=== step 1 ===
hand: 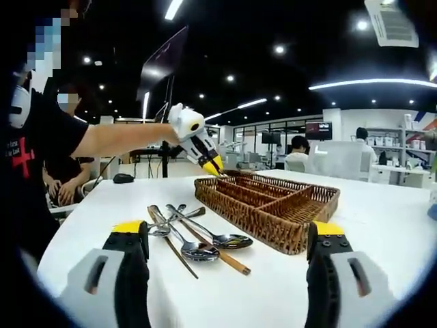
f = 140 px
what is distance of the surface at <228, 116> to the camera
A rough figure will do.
Around 540 centimeters
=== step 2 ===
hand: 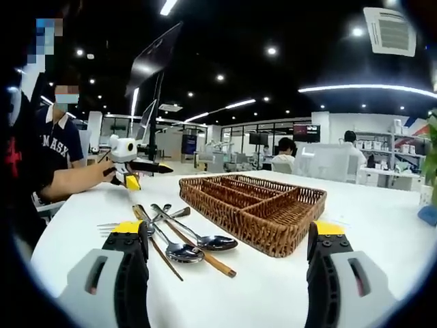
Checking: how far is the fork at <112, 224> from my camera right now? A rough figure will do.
Around 19 centimeters
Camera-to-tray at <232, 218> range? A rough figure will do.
Around 23 centimeters
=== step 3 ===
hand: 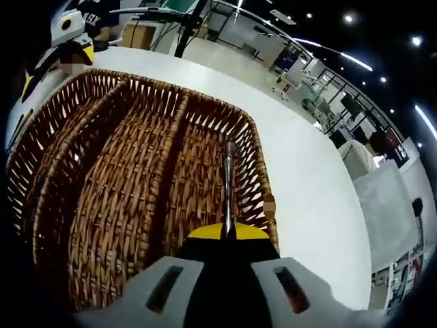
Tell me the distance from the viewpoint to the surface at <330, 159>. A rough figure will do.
Around 41 centimeters
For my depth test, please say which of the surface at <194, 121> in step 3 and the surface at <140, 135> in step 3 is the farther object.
The surface at <194, 121> in step 3
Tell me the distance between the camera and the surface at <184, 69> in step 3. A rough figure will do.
Around 30 centimeters
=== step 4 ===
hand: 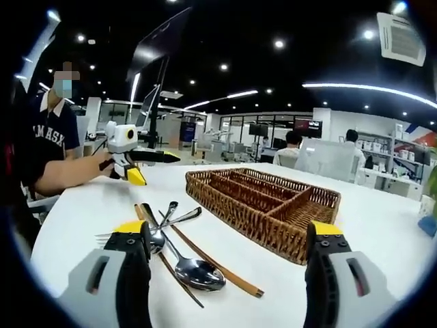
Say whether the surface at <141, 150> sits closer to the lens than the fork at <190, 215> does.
No
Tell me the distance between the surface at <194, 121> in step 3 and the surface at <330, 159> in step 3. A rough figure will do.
Around 47 centimeters
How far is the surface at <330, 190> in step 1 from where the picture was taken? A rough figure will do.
Around 31 centimeters
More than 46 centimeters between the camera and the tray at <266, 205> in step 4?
No
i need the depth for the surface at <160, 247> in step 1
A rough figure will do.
Around 17 centimeters
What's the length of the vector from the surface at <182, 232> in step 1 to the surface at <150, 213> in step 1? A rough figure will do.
Around 10 centimeters
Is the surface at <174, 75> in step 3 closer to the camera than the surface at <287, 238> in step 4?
No
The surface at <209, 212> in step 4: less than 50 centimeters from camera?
Yes
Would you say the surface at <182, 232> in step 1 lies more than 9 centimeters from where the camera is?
Yes
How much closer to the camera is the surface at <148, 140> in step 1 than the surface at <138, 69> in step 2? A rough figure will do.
39 centimeters
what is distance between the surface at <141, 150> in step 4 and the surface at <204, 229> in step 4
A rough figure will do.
Around 25 centimeters
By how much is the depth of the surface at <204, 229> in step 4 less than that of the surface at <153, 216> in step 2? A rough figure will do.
4 centimeters
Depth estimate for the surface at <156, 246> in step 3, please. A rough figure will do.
Around 9 centimeters
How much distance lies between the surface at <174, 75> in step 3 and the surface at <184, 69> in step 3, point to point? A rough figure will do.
Around 6 centimeters
